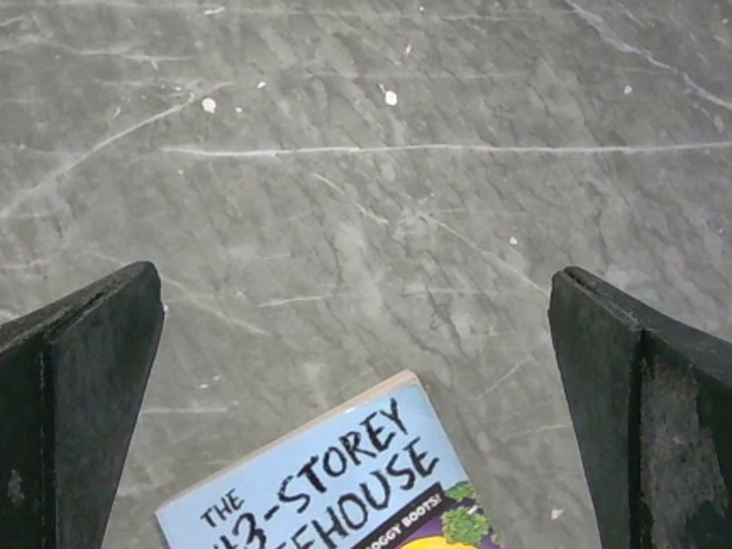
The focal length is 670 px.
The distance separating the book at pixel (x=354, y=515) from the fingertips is 7 inches.
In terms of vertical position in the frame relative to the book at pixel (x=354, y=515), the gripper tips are further up.
